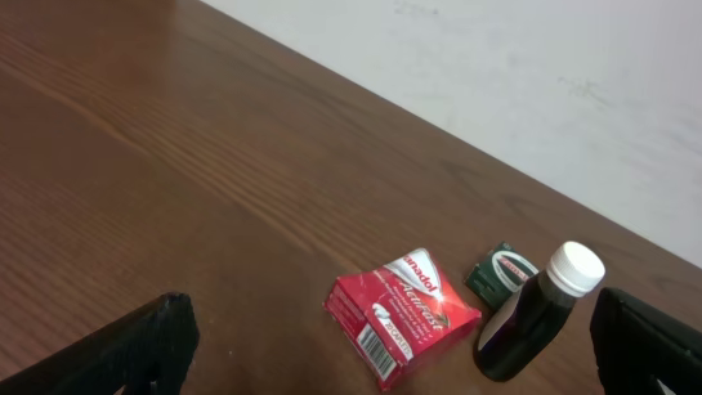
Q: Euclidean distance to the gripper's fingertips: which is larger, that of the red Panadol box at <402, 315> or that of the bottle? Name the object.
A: The bottle.
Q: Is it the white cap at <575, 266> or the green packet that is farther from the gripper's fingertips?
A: The green packet.
